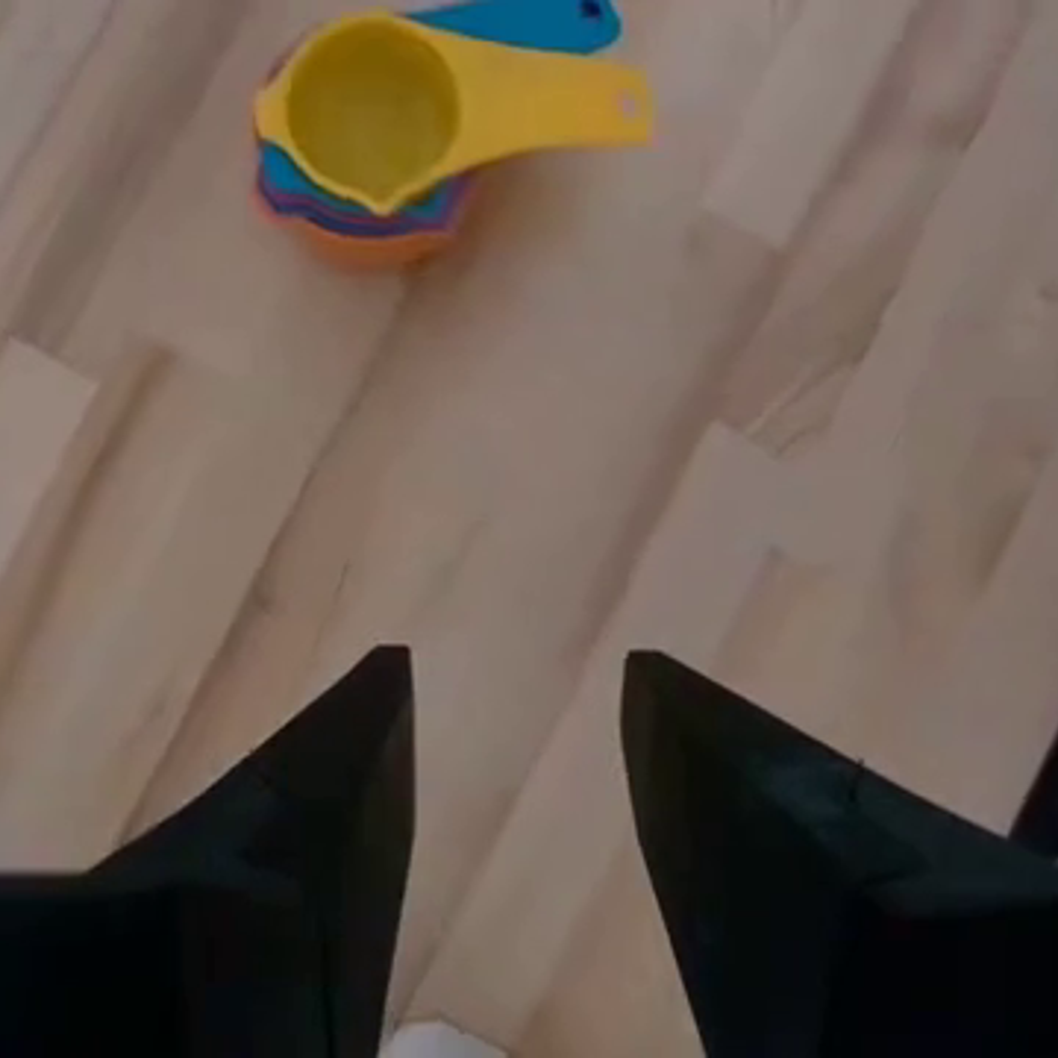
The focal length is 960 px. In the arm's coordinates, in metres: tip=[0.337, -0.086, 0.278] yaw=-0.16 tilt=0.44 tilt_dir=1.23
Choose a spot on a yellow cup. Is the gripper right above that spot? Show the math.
Yellow cup: at (398, 104)
Spot straight below the gripper: (417, 644)
Offset right in the image: about -0.011 m
Offset up in the image: about 0.195 m
Image right, in the arm's axes = (cos(yaw), sin(yaw)) = (cos(-0.16), sin(-0.16)) = (0.987, -0.159)
Image up, in the arm's axes = (-sin(yaw), cos(yaw)) = (0.159, 0.987)
Move = offset right * image right + offset up * image up = -0.011 * (0.987, -0.159) + 0.195 * (0.159, 0.987) = (0.020, 0.194) m
New position = tip + move = (0.337, -0.086) + (0.020, 0.194) = (0.357, 0.108) m
Distance to move = sqrt(0.020^2 + 0.194^2) = 0.195 m
Lined up (within 0.02 m)? 0.195 >= 0.02, so no
